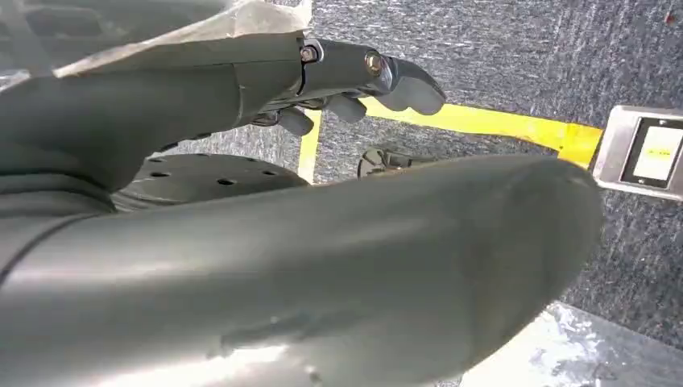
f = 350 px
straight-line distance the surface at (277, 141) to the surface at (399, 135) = 29.2 centimeters.
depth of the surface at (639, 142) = 45.0 centimeters.
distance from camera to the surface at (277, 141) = 77.5 centimeters.
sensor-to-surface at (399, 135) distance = 63.0 centimeters.
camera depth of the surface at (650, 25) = 42.6 centimeters.
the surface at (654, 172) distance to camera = 44.8 centimeters.
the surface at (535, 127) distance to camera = 51.2 centimeters.
